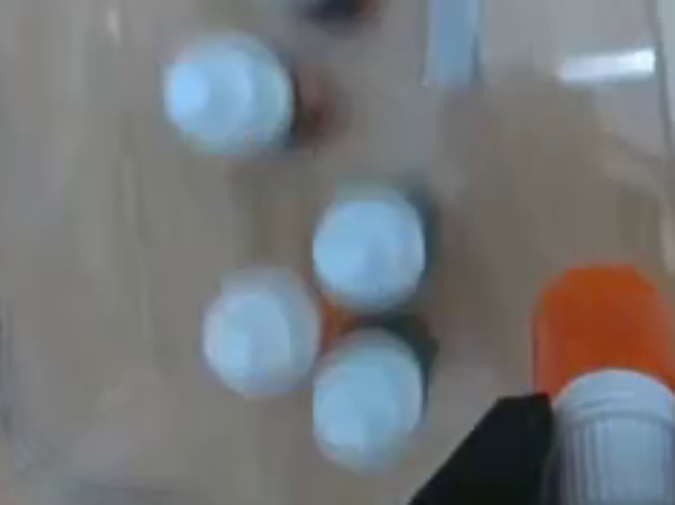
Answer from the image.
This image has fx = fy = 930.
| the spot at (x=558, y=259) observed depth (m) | 0.18 |
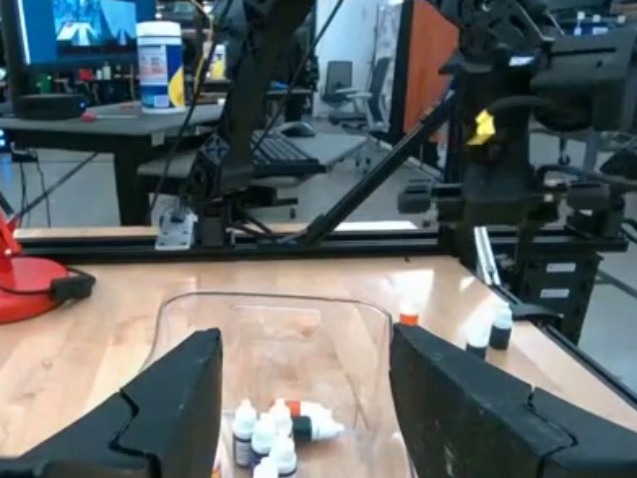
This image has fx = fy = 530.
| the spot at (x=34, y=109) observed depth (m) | 1.11 |
